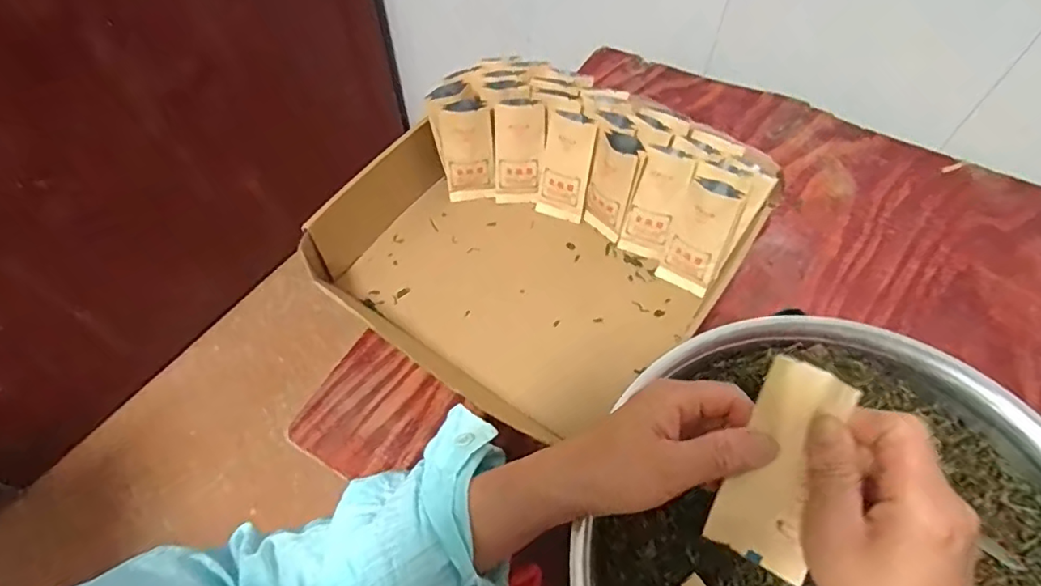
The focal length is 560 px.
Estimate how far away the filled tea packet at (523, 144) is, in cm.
57.2
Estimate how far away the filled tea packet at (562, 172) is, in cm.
56.5
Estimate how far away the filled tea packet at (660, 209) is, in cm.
53.8
